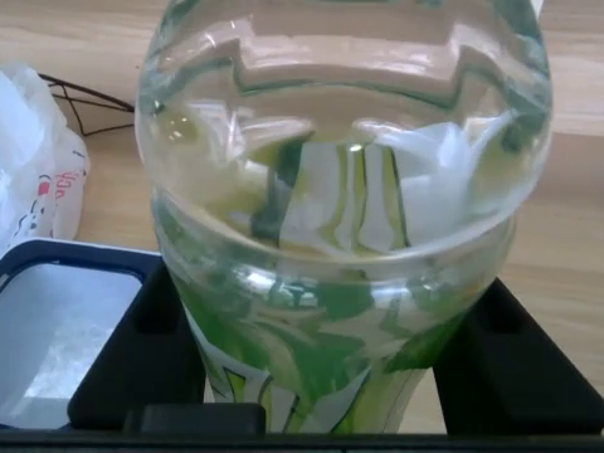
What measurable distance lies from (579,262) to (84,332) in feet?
0.981

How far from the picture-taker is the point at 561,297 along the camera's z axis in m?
0.258

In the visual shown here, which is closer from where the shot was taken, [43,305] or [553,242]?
[43,305]

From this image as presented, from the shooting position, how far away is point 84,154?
35.1cm

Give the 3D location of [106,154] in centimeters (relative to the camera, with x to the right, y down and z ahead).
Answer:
(-20.0, -7.4, 41.1)

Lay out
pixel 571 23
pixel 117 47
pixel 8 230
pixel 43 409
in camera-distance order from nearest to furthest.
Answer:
pixel 43 409
pixel 8 230
pixel 571 23
pixel 117 47

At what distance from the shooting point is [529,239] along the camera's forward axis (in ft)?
0.986

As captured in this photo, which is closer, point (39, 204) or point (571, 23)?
point (39, 204)

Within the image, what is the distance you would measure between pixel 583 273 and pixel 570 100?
8.74 inches

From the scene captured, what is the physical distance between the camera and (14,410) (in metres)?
0.132

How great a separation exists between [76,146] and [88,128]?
0.438 ft

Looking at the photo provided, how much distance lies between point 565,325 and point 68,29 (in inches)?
22.69

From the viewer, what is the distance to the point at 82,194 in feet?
1.074

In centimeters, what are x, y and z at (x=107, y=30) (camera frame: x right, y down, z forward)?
(-22.9, -23.0, 47.1)

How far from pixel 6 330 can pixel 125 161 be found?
0.893 ft

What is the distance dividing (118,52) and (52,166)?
0.851 feet

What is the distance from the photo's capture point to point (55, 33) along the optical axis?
487 mm

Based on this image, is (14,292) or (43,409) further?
(14,292)

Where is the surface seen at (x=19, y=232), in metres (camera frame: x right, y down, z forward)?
(-0.179, 0.004, 0.251)

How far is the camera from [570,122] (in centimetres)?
42.5

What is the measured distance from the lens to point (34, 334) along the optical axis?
0.153m

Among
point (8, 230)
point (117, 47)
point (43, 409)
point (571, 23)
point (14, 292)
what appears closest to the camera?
point (43, 409)

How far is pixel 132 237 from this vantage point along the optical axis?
1.005 ft
